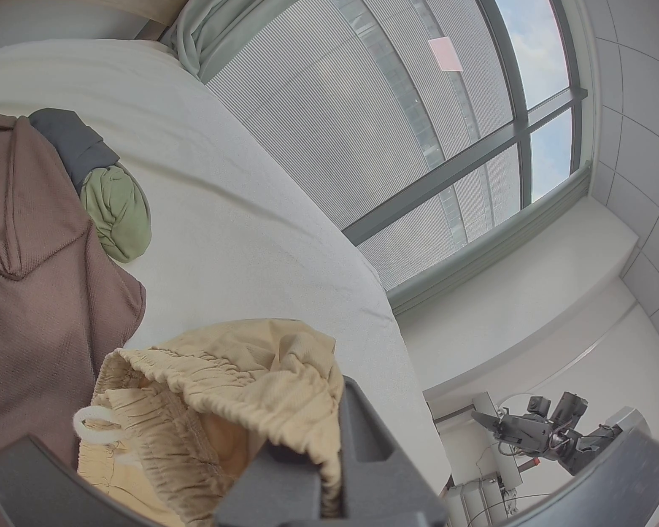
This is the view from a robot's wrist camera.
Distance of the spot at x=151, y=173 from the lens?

299 millimetres.

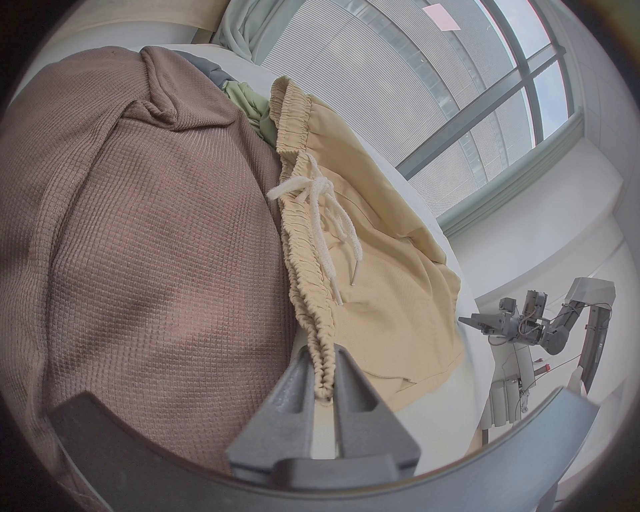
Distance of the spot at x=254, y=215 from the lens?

106 millimetres.

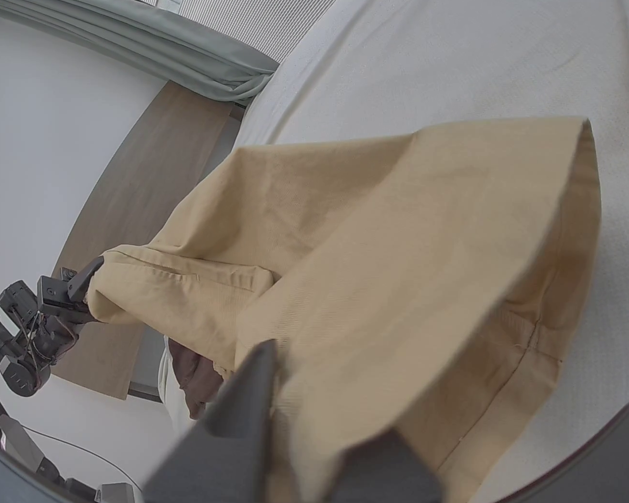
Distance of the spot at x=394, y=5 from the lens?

283 millimetres.

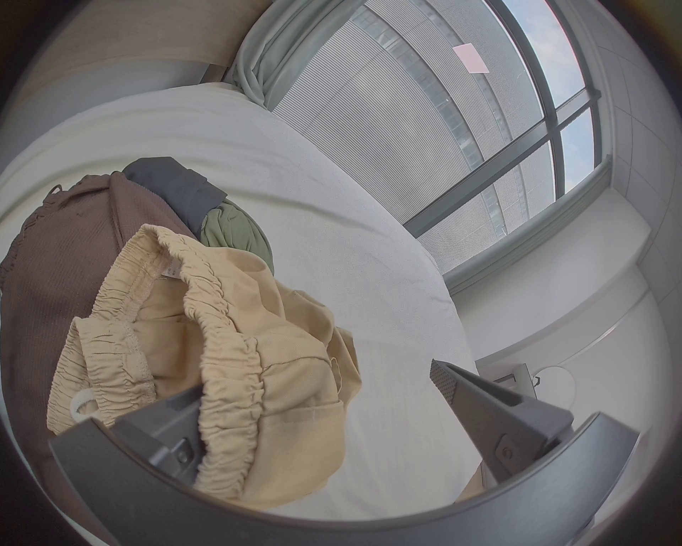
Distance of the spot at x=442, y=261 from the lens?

1662 millimetres.

